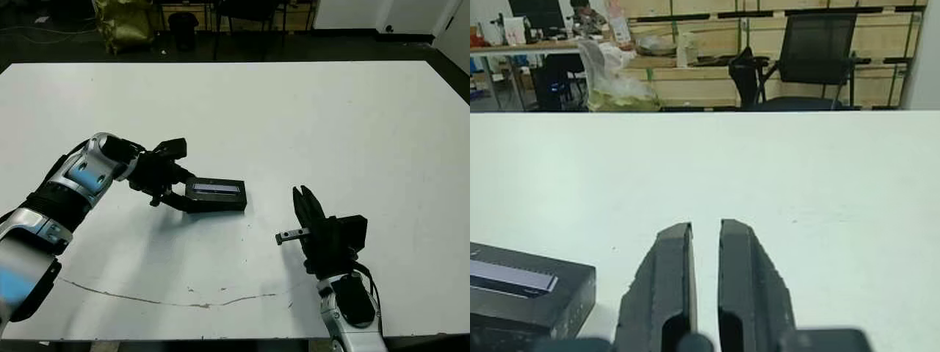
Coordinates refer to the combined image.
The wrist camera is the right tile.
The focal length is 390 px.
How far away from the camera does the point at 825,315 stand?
7.90 inches

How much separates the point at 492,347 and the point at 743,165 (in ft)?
1.033

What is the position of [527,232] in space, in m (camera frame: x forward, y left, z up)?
(0.315, 0.145, -0.046)

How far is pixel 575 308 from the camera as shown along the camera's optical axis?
0.632 feet

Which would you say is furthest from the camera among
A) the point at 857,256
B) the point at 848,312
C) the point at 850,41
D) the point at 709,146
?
the point at 850,41

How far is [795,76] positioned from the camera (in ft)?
7.740

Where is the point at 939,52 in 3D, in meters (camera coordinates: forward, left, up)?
(2.215, -1.257, 0.651)

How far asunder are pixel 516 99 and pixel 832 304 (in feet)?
13.342

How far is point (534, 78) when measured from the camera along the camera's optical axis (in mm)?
3588

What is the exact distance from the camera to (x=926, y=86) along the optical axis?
231.2cm

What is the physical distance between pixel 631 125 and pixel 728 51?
2.203 metres

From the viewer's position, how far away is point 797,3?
2.506m

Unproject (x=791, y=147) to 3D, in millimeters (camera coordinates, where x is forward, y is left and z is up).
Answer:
(489, -107, 33)

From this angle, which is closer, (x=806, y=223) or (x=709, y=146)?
(x=806, y=223)

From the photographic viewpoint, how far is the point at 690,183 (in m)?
0.399

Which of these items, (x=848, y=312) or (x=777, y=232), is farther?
(x=777, y=232)

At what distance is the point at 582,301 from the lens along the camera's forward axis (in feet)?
0.662

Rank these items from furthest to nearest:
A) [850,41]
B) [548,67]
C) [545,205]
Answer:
[548,67] → [850,41] → [545,205]

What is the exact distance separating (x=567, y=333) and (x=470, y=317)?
0.144 ft

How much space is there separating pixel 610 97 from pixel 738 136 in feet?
7.124

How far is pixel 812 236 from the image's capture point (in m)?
0.283

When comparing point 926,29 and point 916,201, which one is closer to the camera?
point 916,201

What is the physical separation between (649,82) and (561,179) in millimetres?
2448
